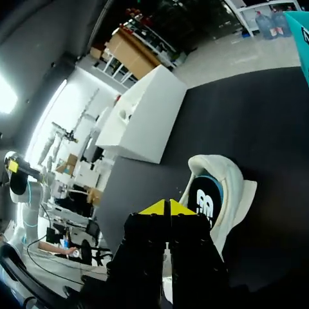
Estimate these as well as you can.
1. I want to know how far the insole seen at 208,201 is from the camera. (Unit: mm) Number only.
159
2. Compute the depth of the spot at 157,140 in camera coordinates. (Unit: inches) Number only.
15.7
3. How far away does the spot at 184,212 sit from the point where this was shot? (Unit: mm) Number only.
90
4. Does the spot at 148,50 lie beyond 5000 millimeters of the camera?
no
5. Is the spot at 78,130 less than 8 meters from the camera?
yes
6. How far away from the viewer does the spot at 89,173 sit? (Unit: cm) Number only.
346.7
